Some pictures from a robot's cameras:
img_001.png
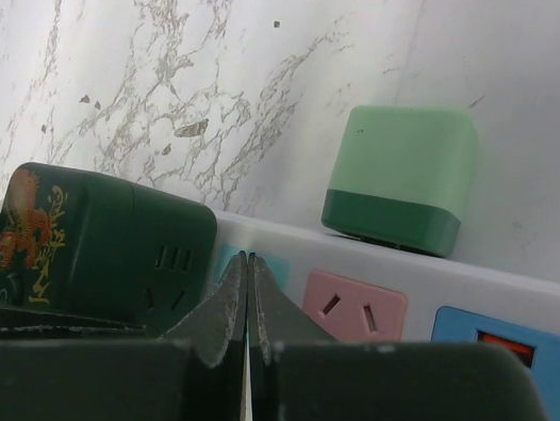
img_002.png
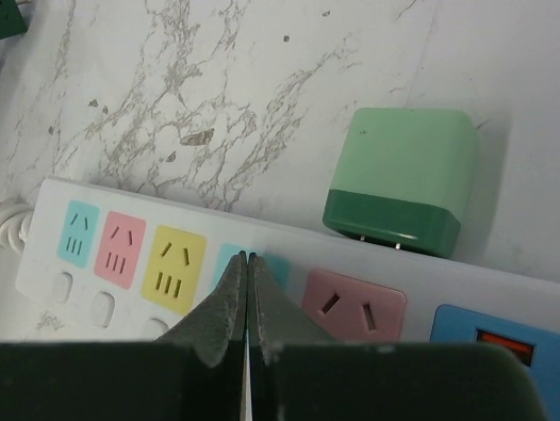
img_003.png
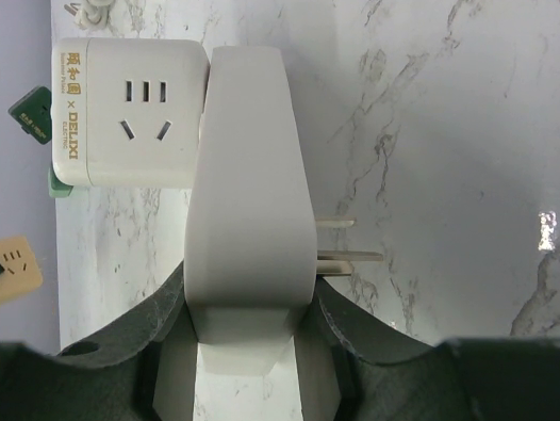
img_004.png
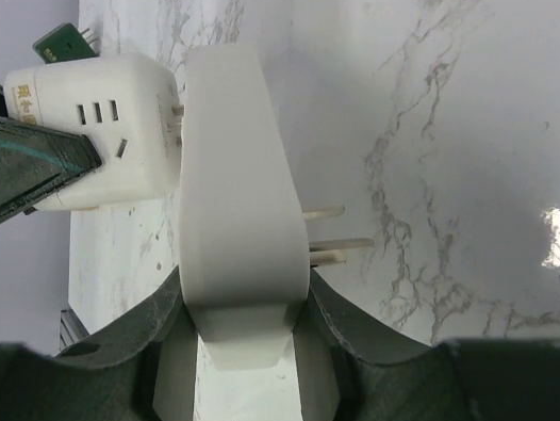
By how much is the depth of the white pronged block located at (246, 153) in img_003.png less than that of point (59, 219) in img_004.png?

597 mm.

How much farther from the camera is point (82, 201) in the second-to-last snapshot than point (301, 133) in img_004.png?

322 mm.

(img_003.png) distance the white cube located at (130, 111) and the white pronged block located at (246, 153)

59 mm.

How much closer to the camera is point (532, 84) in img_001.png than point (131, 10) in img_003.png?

225 mm.

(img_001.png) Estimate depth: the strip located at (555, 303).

104 mm.

